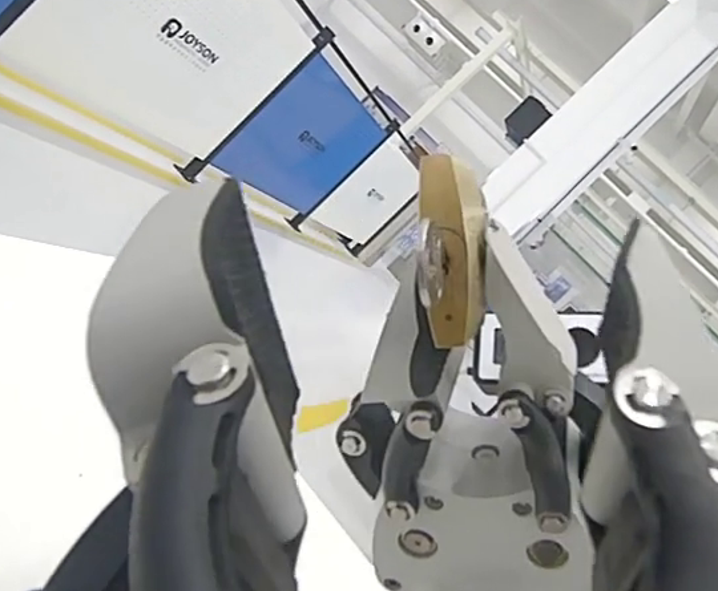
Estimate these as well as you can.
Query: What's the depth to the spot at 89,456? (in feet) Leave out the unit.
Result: 1.5
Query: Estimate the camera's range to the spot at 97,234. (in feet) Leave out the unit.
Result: 7.7
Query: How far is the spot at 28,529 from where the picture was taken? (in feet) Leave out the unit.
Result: 1.3
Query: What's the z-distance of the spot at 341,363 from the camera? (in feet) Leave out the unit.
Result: 11.0
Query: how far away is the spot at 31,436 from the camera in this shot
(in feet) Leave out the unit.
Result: 1.4
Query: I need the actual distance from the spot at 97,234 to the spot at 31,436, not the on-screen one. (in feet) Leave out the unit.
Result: 6.7
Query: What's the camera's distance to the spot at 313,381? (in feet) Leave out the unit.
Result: 9.4
